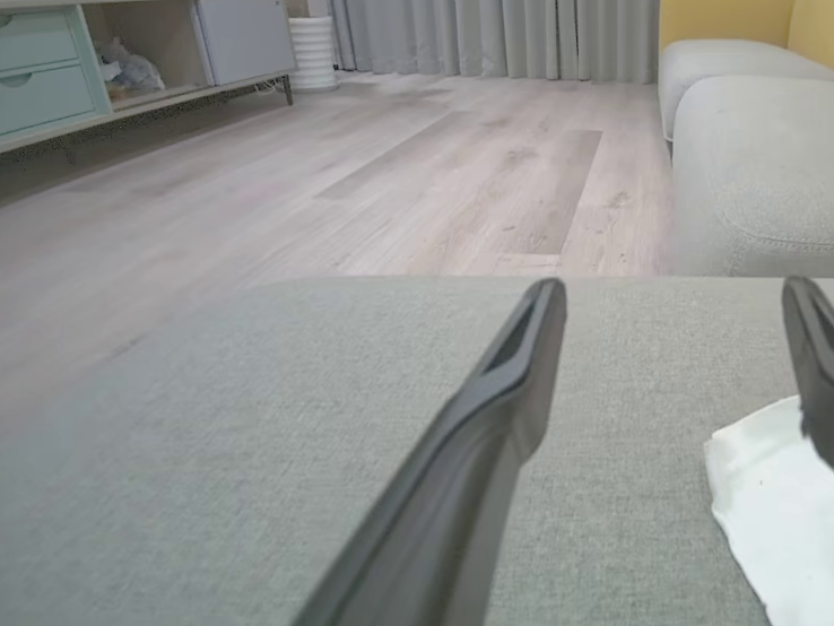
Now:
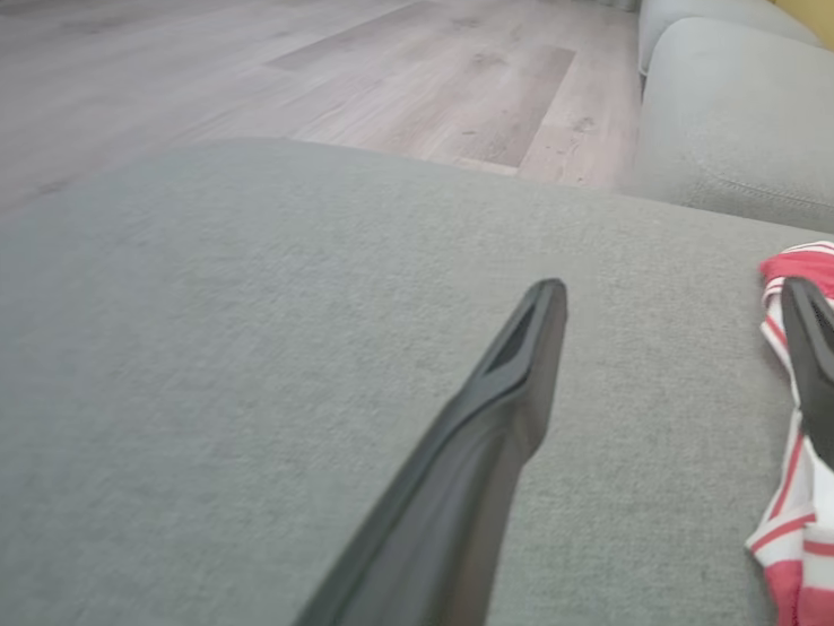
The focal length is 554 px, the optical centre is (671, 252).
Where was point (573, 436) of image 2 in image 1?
[621, 603]
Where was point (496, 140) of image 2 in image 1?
[536, 231]
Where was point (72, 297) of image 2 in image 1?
[83, 496]
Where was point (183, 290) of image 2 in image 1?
[193, 472]
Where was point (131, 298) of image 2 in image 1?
[140, 490]
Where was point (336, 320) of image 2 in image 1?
[349, 485]
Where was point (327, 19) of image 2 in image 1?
[368, 145]
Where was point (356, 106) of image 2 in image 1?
[401, 222]
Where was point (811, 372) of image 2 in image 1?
on the gripper
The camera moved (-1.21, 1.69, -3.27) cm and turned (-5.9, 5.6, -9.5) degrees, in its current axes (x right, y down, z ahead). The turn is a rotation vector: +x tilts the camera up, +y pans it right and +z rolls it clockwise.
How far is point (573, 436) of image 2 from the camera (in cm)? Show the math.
Same point in image 1: (621, 603)
Lens distortion: small
Corrected for the turn = (621, 603) rotated by (5.9, -5.6, 9.5) degrees = (519, 517)
Parallax in y = 517 - 436 = 81 px
Pixels from centre = 517 - 252 = 265 px
Depth = (focal length * move down - pixels from centre * move ahead) / parallax = (554 * 1.69 - 265 * (-3.27)) / 81 = (936.26 - (-866.55)) / 81 = 1802.81 / 81 = 22.3 cm
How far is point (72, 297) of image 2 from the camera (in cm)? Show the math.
Same point in image 1: (83, 496)
Lens distortion: too large to triangulate
Estimated depth ≈ 22.6 cm
